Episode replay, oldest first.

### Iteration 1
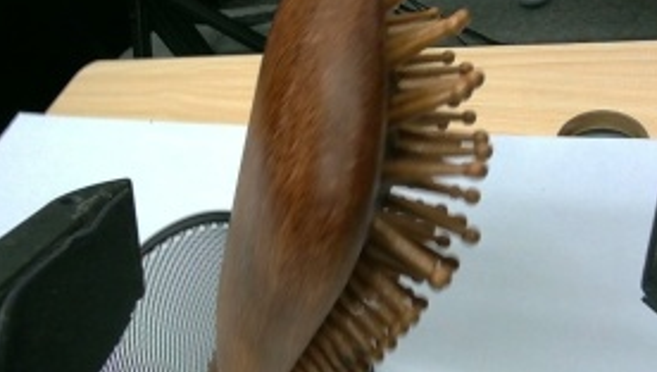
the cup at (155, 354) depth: 22.6 centimeters
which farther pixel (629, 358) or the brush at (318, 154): pixel (629, 358)
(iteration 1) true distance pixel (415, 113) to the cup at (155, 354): 18.7 centimeters
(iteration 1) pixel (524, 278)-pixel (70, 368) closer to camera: pixel (70, 368)

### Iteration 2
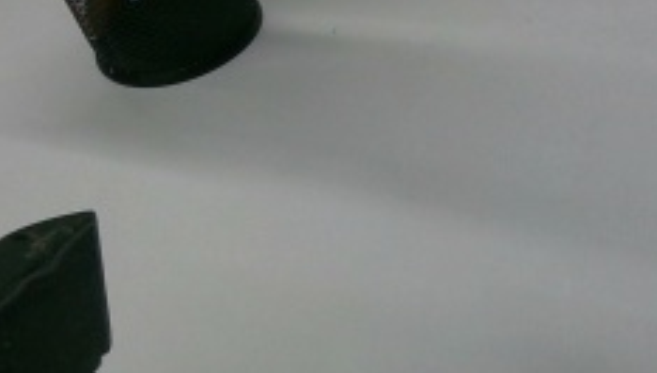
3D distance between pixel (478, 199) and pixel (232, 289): 8.3 centimeters
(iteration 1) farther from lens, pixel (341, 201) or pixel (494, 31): pixel (494, 31)
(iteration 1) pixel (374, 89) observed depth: 6.7 centimeters
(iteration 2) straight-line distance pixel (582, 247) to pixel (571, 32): 10.9 centimeters
